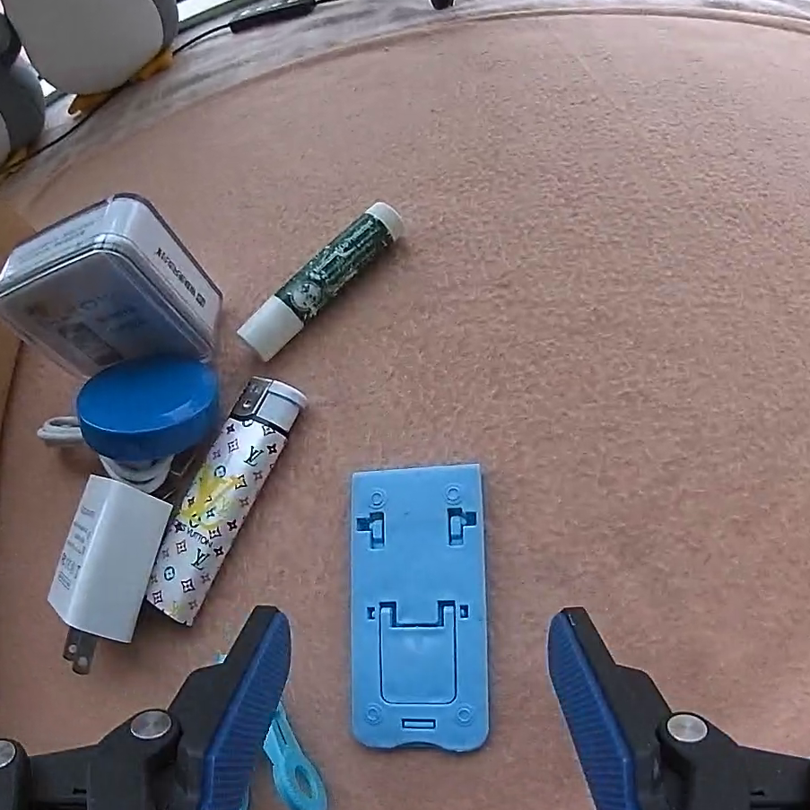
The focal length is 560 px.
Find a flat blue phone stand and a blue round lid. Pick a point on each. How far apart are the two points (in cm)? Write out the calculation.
Flat blue phone stand: pixel (418, 606), depth ≈ 14.4 cm
Blue round lid: pixel (147, 409), depth ≈ 15.9 cm
Offset in the image plane ≈ 10.1 cm
Depth offset = 15.9 - 14.4 = 1.5 cm
Straight-line distance = √(offset in the image plane² + depth offset²) = √(10.1² + 1.5²) = 10.2 cm
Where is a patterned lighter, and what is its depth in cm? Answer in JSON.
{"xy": [226, 517], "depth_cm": 16.0}
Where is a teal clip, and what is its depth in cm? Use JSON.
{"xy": [293, 777], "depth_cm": 12.7}
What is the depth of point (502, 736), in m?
0.133
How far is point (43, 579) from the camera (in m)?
0.180
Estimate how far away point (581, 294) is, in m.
0.171
